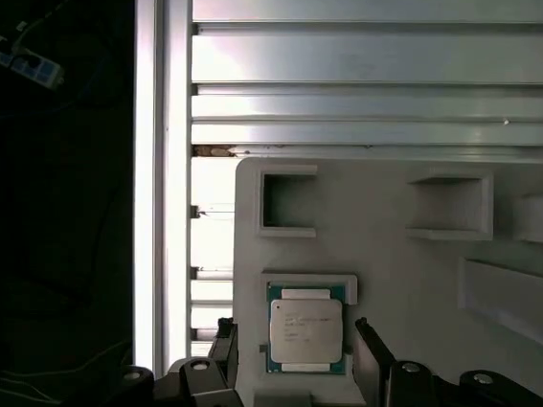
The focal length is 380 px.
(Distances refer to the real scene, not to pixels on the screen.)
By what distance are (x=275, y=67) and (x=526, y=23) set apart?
0.540 ft

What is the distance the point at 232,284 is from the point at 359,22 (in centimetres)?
18.9

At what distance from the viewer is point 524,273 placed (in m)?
0.18

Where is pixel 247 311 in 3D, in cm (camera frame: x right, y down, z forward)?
(-1.5, 6.8, 23.7)

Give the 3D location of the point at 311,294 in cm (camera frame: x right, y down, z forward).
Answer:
(2.4, 5.4, 22.4)

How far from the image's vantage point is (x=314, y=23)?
0.25 meters

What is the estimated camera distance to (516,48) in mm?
244

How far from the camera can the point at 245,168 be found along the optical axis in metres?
0.24

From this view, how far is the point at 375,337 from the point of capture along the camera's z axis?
0.13m

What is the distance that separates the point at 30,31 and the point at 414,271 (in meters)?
1.27

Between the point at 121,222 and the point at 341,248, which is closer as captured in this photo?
the point at 341,248

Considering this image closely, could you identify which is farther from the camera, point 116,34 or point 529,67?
point 116,34

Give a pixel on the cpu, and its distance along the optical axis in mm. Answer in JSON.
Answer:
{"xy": [304, 327], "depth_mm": 222}

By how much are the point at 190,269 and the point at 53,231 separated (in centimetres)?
100.9

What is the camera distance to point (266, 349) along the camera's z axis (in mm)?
230

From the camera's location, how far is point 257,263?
0.785 feet

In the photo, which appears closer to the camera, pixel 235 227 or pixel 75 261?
pixel 235 227

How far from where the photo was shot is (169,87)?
0.25 metres
